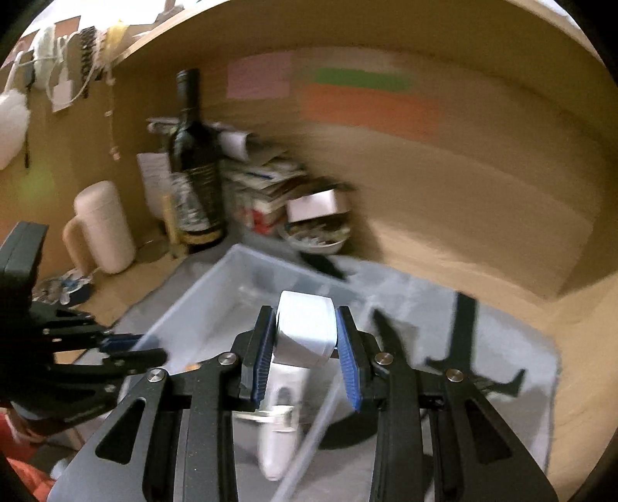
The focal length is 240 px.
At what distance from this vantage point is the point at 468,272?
1.065 feet

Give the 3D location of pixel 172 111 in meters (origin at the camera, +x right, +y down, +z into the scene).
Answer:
(-0.258, -0.286, 0.355)

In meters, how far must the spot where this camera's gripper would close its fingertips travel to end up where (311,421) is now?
0.13

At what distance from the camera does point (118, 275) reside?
1.068 ft

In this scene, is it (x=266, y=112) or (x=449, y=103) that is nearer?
(x=449, y=103)

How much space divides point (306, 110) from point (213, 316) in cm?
33.1

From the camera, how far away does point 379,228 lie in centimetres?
37.9

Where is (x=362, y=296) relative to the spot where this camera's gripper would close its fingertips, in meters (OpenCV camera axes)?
(0.055, 0.002, 0.092)

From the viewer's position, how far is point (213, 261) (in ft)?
1.09

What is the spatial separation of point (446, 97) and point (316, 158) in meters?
0.23

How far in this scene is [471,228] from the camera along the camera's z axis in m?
0.29

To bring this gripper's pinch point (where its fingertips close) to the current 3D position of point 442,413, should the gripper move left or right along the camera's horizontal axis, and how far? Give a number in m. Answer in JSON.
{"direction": "right", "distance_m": 0.043}

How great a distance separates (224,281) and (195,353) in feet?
0.29

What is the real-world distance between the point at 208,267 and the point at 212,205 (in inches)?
3.60

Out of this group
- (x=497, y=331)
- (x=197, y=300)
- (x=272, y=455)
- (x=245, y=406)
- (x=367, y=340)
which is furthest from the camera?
(x=497, y=331)

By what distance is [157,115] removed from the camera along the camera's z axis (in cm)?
33.1

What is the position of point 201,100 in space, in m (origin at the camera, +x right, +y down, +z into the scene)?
(-0.222, -0.341, 0.405)

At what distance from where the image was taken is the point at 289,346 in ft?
0.37

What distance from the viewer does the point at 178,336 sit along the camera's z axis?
200 millimetres

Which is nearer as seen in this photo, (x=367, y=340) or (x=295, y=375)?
(x=367, y=340)

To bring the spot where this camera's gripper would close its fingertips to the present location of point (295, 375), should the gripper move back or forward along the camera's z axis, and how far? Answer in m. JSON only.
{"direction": "forward", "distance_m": 0.064}

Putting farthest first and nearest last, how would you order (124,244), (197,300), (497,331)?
1. (124,244)
2. (497,331)
3. (197,300)

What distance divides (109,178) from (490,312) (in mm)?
658

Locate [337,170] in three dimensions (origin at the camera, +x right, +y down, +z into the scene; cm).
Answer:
(5.5, -13.9, 36.4)

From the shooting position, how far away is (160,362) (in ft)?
0.51

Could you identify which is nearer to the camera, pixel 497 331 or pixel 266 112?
pixel 497 331

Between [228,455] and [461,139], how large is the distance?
14.50 inches
